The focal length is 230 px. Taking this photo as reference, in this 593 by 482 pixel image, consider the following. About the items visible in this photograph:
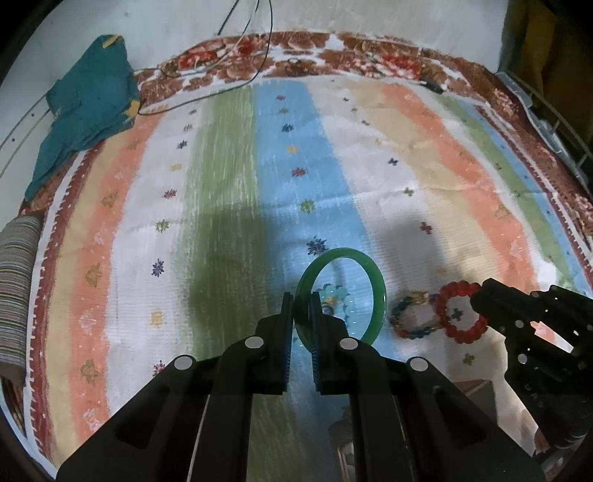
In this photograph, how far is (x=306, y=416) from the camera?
16.6 centimetres

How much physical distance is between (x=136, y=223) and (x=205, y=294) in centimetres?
16.0

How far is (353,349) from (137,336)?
242 millimetres

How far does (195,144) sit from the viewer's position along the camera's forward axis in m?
0.338

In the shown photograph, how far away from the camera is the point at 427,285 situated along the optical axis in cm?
22.7

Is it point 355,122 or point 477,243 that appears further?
point 355,122

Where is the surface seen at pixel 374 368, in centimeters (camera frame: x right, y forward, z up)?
(2.4, 6.3, -4.0)

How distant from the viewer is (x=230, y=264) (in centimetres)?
24.0

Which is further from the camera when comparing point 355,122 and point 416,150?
point 355,122

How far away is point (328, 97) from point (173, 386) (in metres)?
0.523

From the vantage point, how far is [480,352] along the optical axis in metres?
0.182

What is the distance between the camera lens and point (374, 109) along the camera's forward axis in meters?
0.400

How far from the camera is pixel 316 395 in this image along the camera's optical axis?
0.178 metres

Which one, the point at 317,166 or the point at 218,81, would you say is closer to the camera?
the point at 317,166

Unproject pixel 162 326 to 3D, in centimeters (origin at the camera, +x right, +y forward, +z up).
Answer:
(-14.7, 20.0, -8.8)

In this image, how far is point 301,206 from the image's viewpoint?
277 millimetres

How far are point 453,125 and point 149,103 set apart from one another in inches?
31.82

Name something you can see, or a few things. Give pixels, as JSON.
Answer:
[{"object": "striped roll", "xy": [15, 297]}, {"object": "green bangle", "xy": [371, 271]}, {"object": "multicoloured bead bracelet", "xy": [404, 326]}, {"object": "teal folded cloth", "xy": [89, 108]}]
